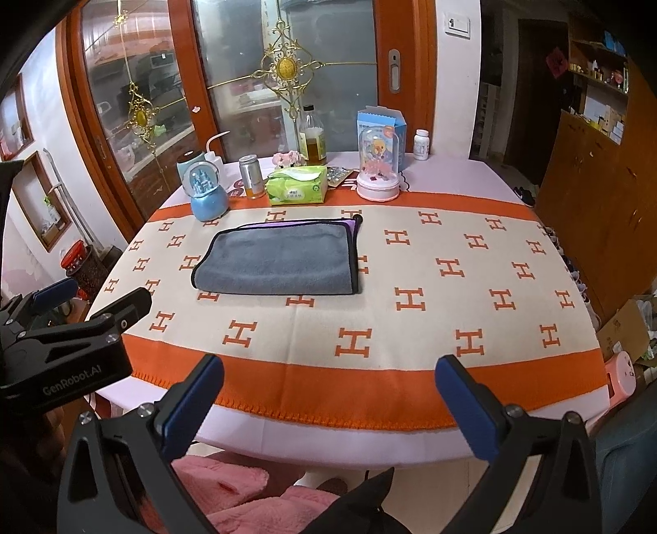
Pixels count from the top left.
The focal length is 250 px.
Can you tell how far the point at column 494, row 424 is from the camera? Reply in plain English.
Around 6 centimeters.
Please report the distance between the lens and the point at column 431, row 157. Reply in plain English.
It's 75 centimeters away.
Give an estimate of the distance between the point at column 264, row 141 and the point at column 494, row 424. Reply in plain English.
My estimate is 103 centimeters.
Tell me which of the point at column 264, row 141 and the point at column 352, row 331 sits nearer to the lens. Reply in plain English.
The point at column 352, row 331, by the look of it.
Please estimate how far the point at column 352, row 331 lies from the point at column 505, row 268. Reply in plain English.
Best guess: 33 centimeters.
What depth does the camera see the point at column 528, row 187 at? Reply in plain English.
That's 210 centimeters.
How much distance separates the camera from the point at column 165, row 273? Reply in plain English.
That's 47 centimeters.
